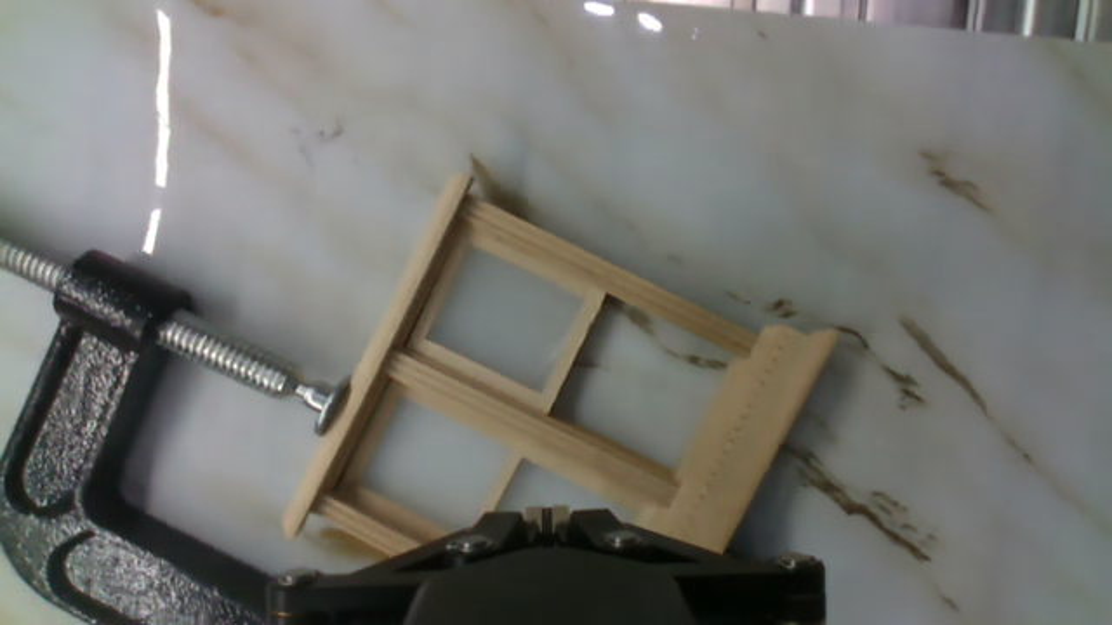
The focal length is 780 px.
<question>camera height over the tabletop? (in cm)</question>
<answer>30.0 centimetres</answer>
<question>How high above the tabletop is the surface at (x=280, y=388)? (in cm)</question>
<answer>2.0 centimetres</answer>
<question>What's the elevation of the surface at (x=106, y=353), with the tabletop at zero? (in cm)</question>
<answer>1.6 centimetres</answer>
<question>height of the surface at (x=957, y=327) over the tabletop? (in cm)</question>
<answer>0.0 centimetres</answer>
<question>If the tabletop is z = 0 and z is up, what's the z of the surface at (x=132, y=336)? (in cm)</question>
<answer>2.3 centimetres</answer>
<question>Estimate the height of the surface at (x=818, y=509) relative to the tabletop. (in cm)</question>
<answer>0.0 centimetres</answer>
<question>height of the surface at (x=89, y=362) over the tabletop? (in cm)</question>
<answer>1.5 centimetres</answer>
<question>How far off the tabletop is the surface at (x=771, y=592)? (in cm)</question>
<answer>18.3 centimetres</answer>
